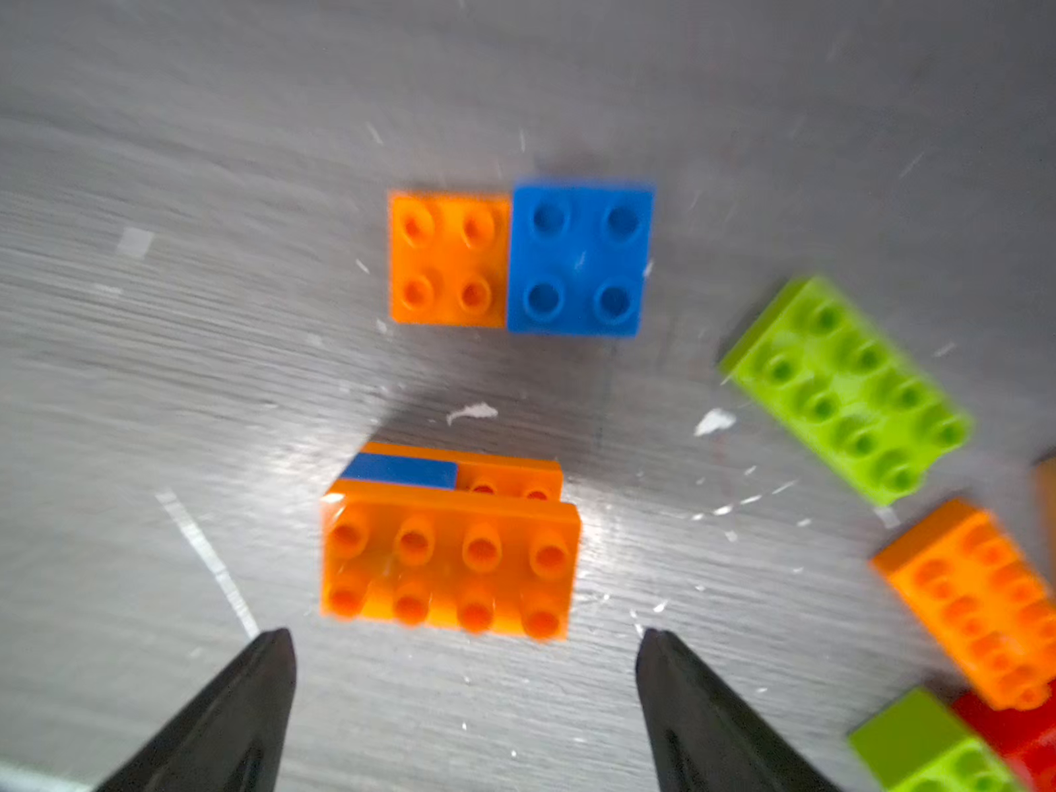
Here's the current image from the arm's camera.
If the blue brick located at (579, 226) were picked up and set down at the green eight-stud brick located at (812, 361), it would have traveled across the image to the right.
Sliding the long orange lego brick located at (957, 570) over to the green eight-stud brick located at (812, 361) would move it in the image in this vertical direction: up.
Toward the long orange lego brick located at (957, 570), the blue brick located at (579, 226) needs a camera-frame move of 12.1 cm to the right, 8.3 cm down and 3.5 cm forward.
